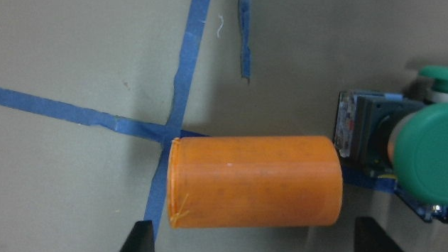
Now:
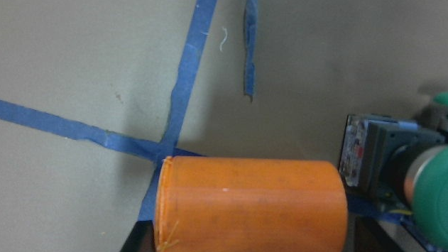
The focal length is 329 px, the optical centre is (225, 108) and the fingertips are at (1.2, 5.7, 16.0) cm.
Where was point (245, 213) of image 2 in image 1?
[248, 184]
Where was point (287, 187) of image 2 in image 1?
[286, 160]
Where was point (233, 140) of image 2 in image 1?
[234, 121]
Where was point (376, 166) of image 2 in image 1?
[365, 136]
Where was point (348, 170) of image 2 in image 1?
[342, 143]
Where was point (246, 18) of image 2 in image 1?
[239, 5]
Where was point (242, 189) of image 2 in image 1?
[245, 163]
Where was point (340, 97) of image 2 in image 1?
[332, 76]
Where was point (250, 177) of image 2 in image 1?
[252, 152]
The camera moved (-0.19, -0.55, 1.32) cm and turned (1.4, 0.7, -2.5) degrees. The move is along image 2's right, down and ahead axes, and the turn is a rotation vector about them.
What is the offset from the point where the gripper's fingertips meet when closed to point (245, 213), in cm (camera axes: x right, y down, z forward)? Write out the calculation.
In image 1: (248, 184)
Lens distortion: small
Corrected for the turn = (248, 184) rotated by (-1.4, -0.7, 2.5) degrees = (241, 193)
Parallax in y = 193 - 213 = -20 px
Pixels from centre = 193 - 108 = 85 px
Depth = (focal length · move down - pixels from centre · move ahead) / parallax = (329 · (-0.55) - 85 · 1.32) / (-20) = (-180.95 - 112.2) / (-20) = -293.15 / (-20) = 14.7 cm
Right of the camera = (x - centre x) · depth / focal length = (245 - 225) · 14.7 / 329 = 0.9 cm
Down from the camera = (y - centre y) · depth / focal length = (213 - 108) · 14.7 / 329 = 4.7 cm
From the fingertips = (right, down, depth) - fingertips = (0.9, 4.7, 14.7) - (1.2, 5.7, 16.0) = (-0.3, -1.0, -1.3) cm
Would the fingertips close on that exact spot? maybe
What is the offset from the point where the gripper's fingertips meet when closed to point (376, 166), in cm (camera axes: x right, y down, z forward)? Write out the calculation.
In image 1: (365, 136)
Lens distortion: small
Corrected for the turn = (365, 136) rotated by (-1.4, -0.7, 2.5) degrees = (359, 150)
Parallax in x = 359 - 376 = -17 px
Pixels from centre = 359 - 225 = 134 px
Depth = (focal length · move right - pixels from centre · move ahead) / parallax = (329 · (-0.19) - 134 · 1.32) / (-17) = (-62.51 - 176.88) / (-17) = -239.39 / (-17) = 14.1 cm
Right of the camera = (x - centre x) · depth / focal length = (376 - 225) · 14.1 / 329 = 6.5 cm
Down from the camera = (y - centre y) · depth / focal length = (166 - 108) · 14.1 / 329 = 2.5 cm
From the fingertips = (right, down, depth) - fingertips = (6.5, 2.5, 14.1) - (1.2, 5.7, 16.0) = (5.3, -3.2, -1.9) cm
Would the fingertips close on that exact spot? no
